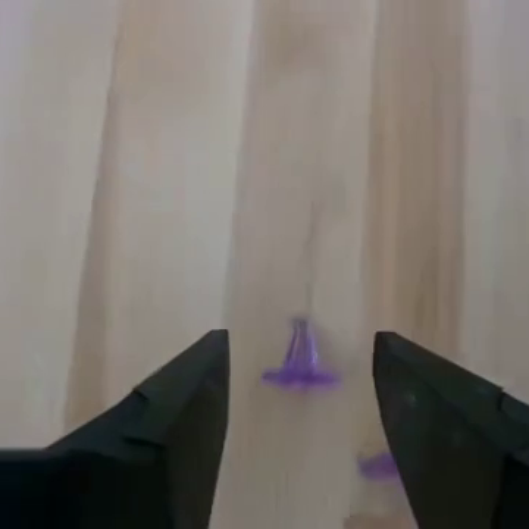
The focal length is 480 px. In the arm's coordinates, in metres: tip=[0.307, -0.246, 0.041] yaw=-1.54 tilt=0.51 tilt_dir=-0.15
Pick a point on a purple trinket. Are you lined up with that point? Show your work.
Purple trinket: at (299, 362)
Spot straight below the gripper: (278, 349)
Offset right in the picture ≈ 0.007 m
Offset up in the picture ≈ -0.004 m
Picture right, in the arm's axes = (cos(yaw), sin(yaw)) = (cos(-1.54), sin(-1.54)) = (0.031, -1.000)
Picture up, in the arm's axes = (-sin(yaw), cos(yaw)) = (1.000, 0.031)
Move = offset right × picture right + offset up × picture up = 0.007 × (0.031, -1.000) + (-0.004) × (1.000, 0.031) = (-0.004, -0.007) m
Target = tip + move = (0.307, -0.246) + (-0.004, -0.007) = (0.303, -0.253) m
Length of the move = √((-0.004)² + (-0.007)²) = 0.008 m
Lined up (within 0.02 m)? 0.008 < 0.02, so yes
